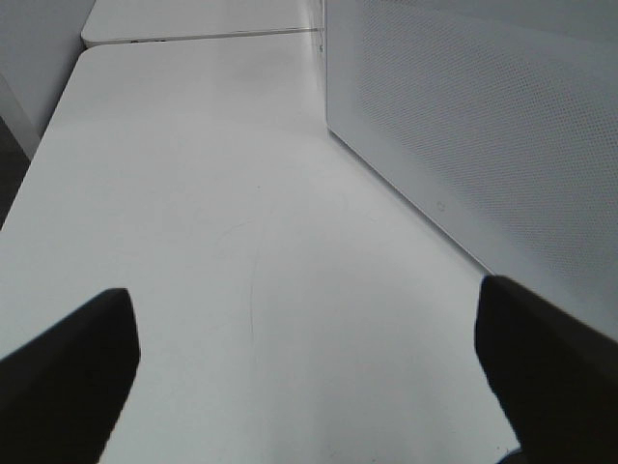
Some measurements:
### Point (56, 337) vs the perforated white panel at (484, 126), which is nearer the lens?
(A) point (56, 337)
(B) the perforated white panel at (484, 126)
(A) point (56, 337)

### Point (369, 326) vs point (500, 53), which is nearer the lens?
(A) point (369, 326)
(B) point (500, 53)
(B) point (500, 53)

### Point (219, 180) vs point (521, 188), which is nearer the lens?
(A) point (219, 180)
(B) point (521, 188)
(B) point (521, 188)

### Point (234, 267) vs point (514, 357), which is nearer the lens?
(A) point (514, 357)
(B) point (234, 267)
(A) point (514, 357)

### The perforated white panel at (484, 126) to point (500, 53), how far?
(A) 2.2 inches
(B) 3.9 inches
(A) 2.2 inches

### what's the real distance point (369, 326) to point (521, 188)
(A) 6.2 inches
(B) 4.3 inches
(A) 6.2 inches

### Please determine how far apart point (514, 357) and point (219, 180) are.
(A) 8.6 inches
(B) 17.2 inches
(C) 6.1 inches
(D) 12.1 inches
(B) 17.2 inches

